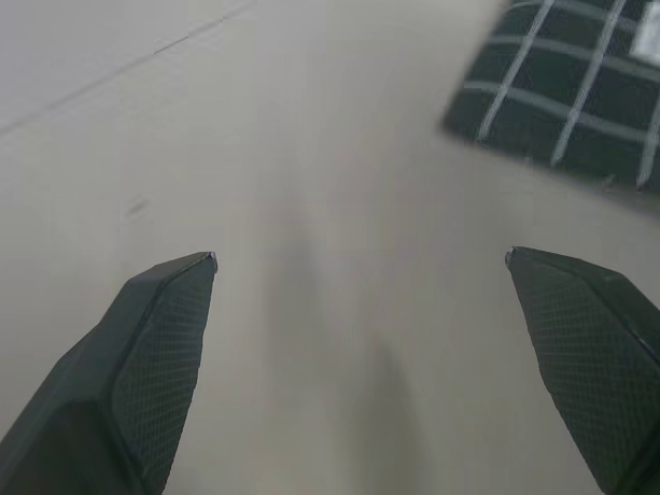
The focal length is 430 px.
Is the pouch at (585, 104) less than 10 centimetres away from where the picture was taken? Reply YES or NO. NO
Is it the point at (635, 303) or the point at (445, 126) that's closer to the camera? the point at (635, 303)
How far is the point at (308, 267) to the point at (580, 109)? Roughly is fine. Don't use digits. fifteen centimetres
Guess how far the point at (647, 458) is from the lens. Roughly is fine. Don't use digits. six centimetres
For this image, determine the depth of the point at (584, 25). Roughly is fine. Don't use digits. twenty-two centimetres
